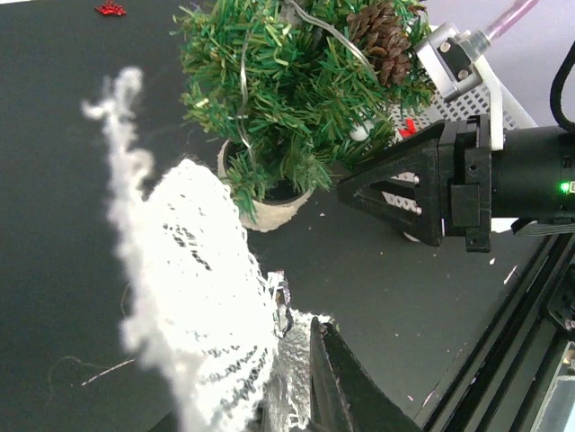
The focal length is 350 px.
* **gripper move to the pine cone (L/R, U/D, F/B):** right: 2.0 inches, up: 3.2 inches, forward: 7.1 inches
